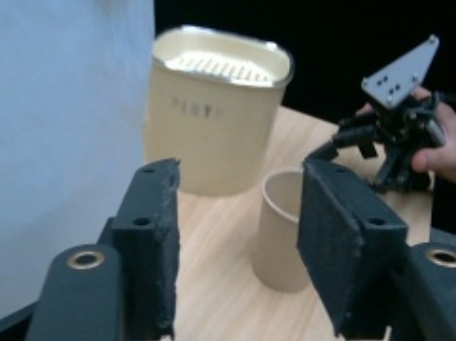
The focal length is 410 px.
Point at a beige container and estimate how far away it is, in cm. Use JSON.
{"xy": [233, 93], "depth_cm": 35.4}
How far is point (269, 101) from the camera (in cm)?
37.4
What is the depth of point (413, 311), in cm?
7.1
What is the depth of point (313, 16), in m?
0.932
